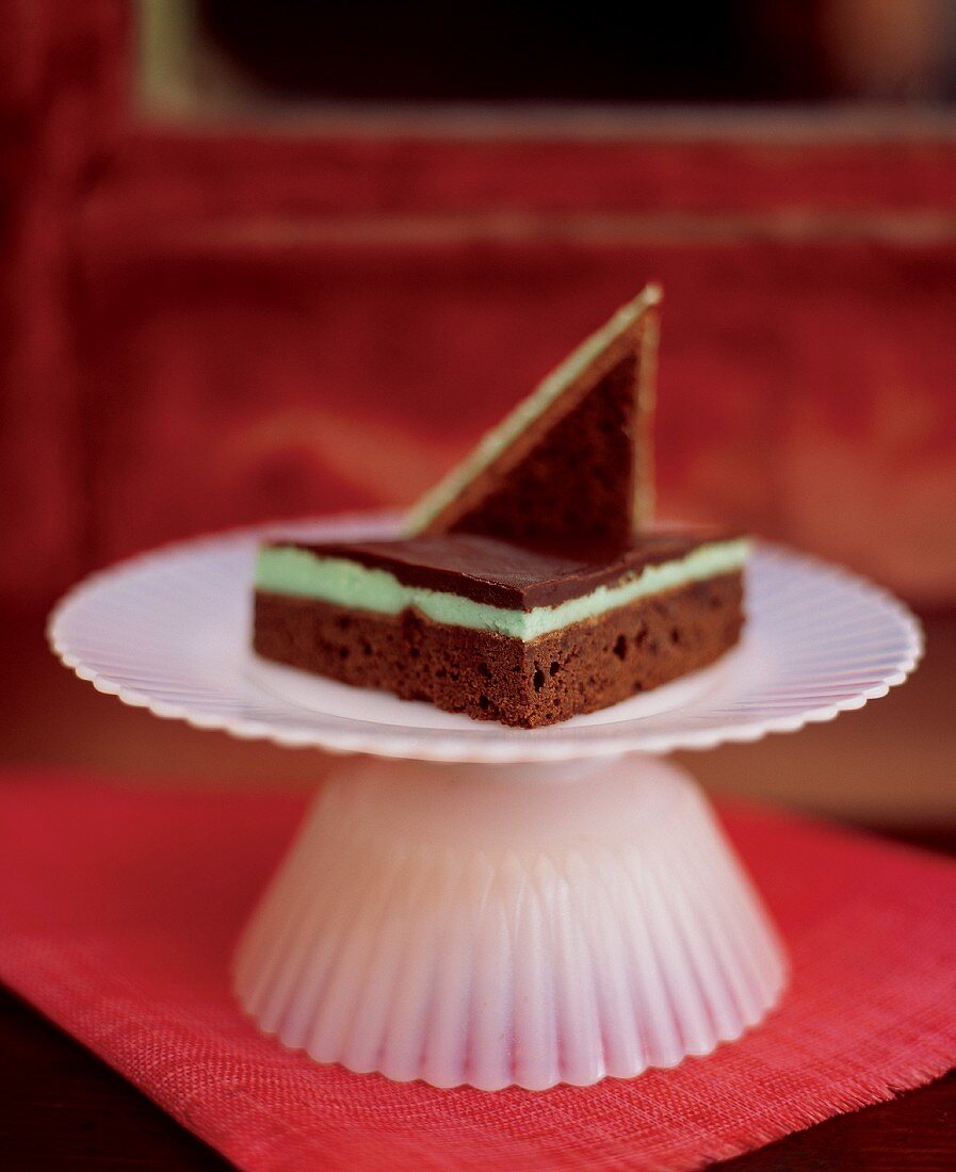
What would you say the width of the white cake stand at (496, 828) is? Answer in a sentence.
The breadth of the white cake stand at (496, 828) is about 0.132 m.
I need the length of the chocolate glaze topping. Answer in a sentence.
At full length, the chocolate glaze topping measures close to 0.082 m.
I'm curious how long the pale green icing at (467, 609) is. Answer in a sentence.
A ruler laid along the pale green icing at (467, 609) would read about 0.092 m.
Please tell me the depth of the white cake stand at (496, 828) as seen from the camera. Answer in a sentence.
The distance between the camera and the white cake stand at (496, 828) comes out to 0.390 m.
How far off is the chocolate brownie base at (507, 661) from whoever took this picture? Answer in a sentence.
The chocolate brownie base at (507, 661) sits 0.374 m from the camera.
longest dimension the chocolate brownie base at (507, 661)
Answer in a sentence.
The true length of the chocolate brownie base at (507, 661), not its pixel size, is 0.088 m.
